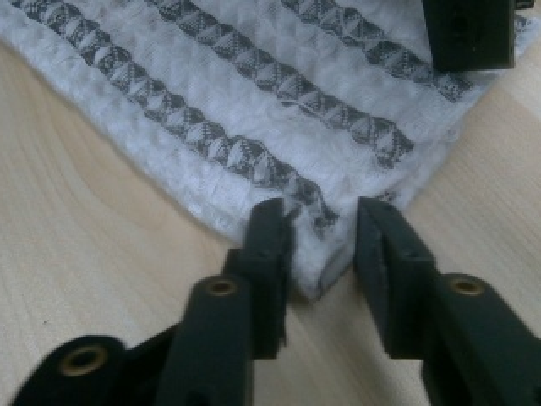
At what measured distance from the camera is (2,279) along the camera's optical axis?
11.2 centimetres

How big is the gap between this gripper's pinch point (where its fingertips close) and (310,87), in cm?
4.4

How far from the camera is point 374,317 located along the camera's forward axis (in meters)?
0.080

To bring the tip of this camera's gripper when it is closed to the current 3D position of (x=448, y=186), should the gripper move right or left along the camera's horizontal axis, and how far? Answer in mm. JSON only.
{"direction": "right", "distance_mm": 43}

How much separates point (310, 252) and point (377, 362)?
37 millimetres

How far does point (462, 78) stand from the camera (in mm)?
104

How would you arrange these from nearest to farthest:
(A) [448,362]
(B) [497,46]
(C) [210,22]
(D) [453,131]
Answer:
(A) [448,362] < (B) [497,46] < (D) [453,131] < (C) [210,22]

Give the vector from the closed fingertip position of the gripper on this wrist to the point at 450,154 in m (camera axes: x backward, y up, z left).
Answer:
(-0.007, 0.025, -0.046)

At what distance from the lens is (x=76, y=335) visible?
0.105 m

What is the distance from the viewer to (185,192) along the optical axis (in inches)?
4.16

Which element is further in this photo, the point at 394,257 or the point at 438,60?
the point at 438,60

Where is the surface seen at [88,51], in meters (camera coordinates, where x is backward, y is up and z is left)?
(-0.138, 0.056, 0.067)

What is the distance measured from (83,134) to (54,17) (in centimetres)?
5.2

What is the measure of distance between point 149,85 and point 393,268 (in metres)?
0.105

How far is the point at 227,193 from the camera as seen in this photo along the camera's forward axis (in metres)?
0.101

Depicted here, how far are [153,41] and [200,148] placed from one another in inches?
2.31

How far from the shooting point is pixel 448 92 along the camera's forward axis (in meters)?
0.103

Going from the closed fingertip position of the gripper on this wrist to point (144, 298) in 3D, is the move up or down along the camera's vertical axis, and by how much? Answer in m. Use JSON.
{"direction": "down", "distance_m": 0.019}

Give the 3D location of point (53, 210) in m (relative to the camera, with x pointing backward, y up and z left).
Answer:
(-0.120, -0.002, 0.069)

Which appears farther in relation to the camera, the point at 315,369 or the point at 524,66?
the point at 524,66

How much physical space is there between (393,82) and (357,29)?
0.024 metres

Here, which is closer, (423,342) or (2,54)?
(423,342)

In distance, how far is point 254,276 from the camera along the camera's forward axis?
70mm

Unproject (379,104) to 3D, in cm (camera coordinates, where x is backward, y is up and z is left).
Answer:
(-10.6, 2.9, -3.2)

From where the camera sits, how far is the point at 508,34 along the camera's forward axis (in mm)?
87

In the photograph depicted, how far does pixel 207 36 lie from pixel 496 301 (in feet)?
0.412

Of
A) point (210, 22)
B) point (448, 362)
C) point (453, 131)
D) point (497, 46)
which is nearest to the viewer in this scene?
point (448, 362)
